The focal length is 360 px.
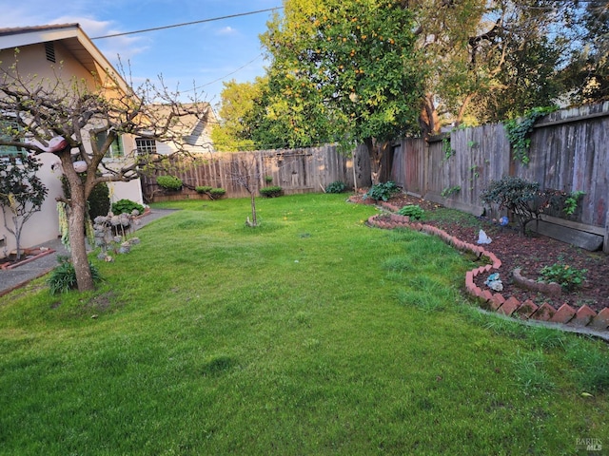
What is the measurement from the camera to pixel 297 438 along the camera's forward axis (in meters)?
2.06

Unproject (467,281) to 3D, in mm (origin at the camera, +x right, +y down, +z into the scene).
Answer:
(1846, 608, 4035)

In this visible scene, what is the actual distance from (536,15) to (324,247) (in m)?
8.14

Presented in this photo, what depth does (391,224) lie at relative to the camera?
7.20 meters

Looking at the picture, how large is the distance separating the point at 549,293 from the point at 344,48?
848 centimetres

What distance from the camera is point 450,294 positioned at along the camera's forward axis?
386cm

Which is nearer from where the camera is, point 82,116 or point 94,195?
point 82,116

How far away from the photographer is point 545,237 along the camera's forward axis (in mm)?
5188

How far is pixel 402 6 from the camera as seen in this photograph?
33.2 ft

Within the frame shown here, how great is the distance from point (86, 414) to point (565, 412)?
118 inches

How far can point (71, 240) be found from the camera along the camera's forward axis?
4.26m

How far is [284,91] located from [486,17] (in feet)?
19.9

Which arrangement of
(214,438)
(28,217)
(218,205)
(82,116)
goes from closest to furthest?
(214,438) < (82,116) < (28,217) < (218,205)

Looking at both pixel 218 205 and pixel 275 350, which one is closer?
pixel 275 350

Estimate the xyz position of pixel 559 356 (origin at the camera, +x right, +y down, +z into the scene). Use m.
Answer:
(1.91, 0.97, 2.67)

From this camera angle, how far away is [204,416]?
2.26 m

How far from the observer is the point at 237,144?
2288cm

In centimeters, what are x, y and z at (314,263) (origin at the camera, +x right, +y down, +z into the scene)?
(15, 52, 520)

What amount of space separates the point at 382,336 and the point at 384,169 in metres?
11.1

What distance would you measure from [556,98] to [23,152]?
13.2m

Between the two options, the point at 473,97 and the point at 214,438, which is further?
the point at 473,97

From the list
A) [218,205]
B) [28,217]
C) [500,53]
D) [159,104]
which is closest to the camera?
[159,104]

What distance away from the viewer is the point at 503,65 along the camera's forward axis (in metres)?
10.2
